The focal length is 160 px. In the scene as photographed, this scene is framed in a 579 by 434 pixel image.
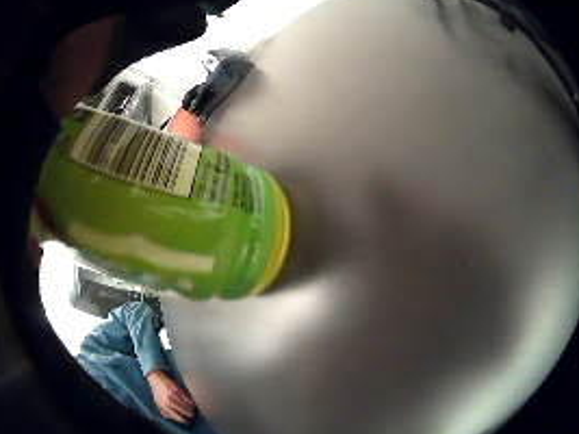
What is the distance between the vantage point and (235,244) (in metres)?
0.076

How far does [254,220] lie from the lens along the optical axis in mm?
81

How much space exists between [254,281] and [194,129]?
291 mm

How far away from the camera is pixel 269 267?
0.288 ft

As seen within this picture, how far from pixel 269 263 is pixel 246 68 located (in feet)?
1.103

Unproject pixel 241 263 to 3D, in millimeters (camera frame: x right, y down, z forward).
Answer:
(-24, 23, 80)

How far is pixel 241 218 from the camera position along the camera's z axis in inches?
3.07

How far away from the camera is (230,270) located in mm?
78

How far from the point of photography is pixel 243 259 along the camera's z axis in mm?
80

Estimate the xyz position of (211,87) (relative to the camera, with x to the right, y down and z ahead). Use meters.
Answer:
(-0.159, -0.247, 0.245)

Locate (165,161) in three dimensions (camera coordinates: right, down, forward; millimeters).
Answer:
(-56, -23, 60)

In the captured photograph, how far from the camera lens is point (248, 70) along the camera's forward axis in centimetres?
22.8

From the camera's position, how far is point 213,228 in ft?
0.228

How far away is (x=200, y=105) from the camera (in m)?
0.258
